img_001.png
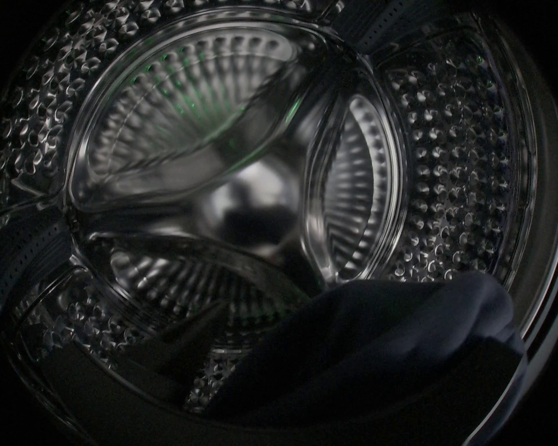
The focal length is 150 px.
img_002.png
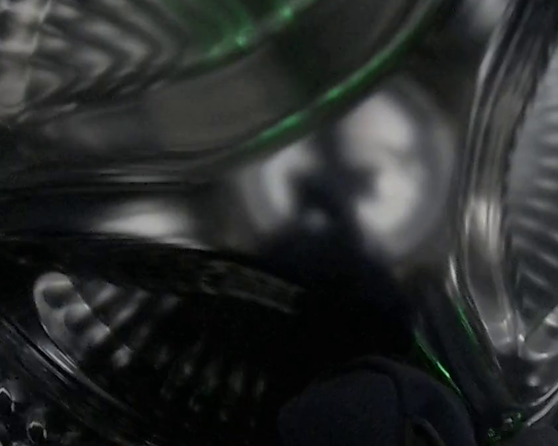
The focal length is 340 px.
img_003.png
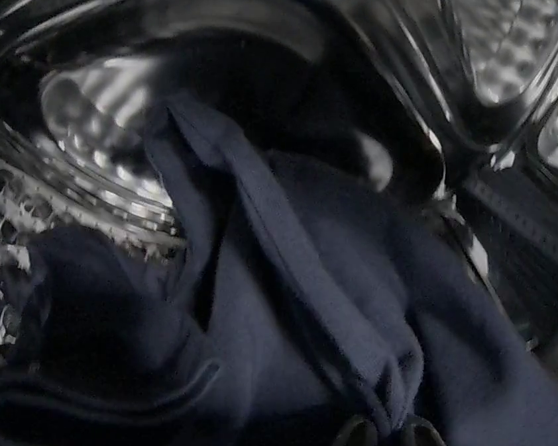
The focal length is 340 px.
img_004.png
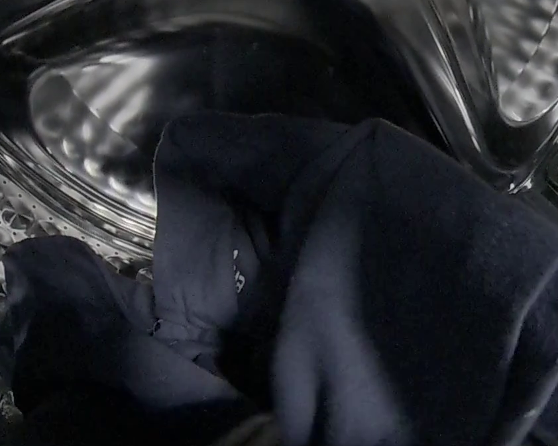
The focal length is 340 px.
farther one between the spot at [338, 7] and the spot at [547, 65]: The spot at [547, 65]
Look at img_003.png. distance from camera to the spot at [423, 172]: 28.3 cm
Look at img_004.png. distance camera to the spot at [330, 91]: 21.1 cm
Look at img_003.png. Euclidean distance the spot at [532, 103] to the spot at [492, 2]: 10.3 cm
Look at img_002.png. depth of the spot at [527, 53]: 11.6 cm
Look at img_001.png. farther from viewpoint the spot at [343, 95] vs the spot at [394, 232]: The spot at [394, 232]
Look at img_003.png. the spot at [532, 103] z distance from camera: 24.2 cm
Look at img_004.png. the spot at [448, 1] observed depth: 16.2 cm
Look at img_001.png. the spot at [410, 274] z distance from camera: 18.7 cm
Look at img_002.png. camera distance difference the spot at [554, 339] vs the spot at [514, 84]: 7.7 cm
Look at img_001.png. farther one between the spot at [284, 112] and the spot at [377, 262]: The spot at [377, 262]
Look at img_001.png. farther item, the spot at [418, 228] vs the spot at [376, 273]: The spot at [376, 273]
